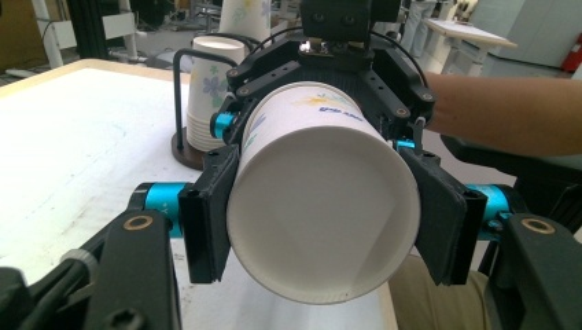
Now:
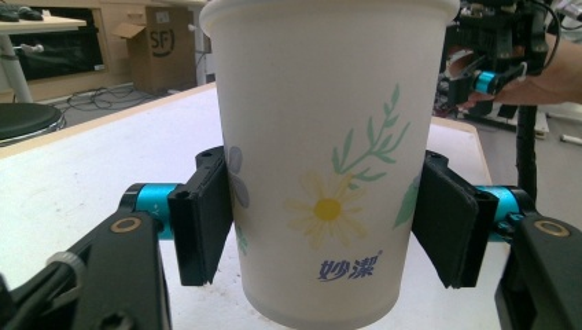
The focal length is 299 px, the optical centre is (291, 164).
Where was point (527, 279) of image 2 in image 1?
on the gripper
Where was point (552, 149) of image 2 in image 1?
hidden
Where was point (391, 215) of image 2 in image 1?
moved
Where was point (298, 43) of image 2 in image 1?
out of view
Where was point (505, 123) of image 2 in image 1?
hidden
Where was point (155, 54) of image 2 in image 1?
out of view
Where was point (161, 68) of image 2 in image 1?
out of view
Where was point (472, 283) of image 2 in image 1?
on the gripper
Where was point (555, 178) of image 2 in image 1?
hidden
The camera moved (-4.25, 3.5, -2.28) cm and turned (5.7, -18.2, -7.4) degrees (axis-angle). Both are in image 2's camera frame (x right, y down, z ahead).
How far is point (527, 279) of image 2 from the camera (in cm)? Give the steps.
Match in image 1: it moves with the camera, so can't triangulate
Depth ≈ 5.8 cm
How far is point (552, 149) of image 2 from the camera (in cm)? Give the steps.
Match in image 1: hidden, so can't triangulate
Depth ≈ 220.4 cm
